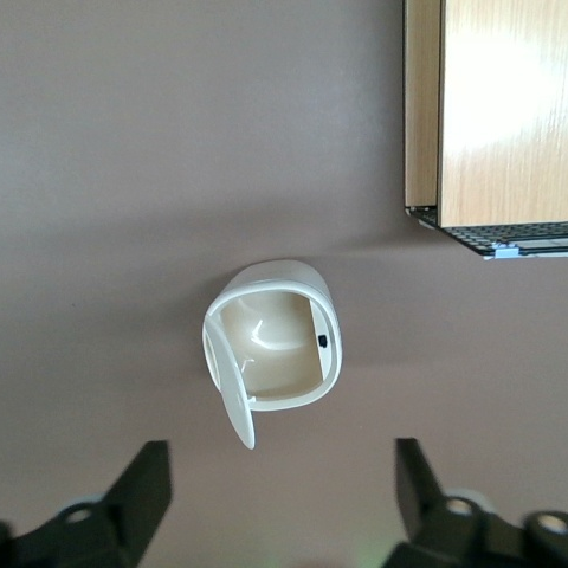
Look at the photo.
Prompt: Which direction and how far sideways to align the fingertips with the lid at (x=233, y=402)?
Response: left: 6.9 cm

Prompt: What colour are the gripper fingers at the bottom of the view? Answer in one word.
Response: Black

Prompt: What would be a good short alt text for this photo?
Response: A small container with its lid open sits on a plain surface between two dark gripper fingers and a wood-grain object.

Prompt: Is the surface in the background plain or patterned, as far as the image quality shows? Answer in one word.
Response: Plain

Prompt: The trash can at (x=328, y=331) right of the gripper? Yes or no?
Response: yes

